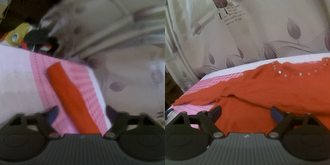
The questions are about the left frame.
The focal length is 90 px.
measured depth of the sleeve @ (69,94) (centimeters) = 18
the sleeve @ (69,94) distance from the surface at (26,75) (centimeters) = 9
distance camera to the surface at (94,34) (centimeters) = 38
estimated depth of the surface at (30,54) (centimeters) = 13
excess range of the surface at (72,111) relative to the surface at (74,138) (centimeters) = 12
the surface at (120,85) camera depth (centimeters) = 44
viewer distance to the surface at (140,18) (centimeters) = 27
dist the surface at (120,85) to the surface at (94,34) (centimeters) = 27
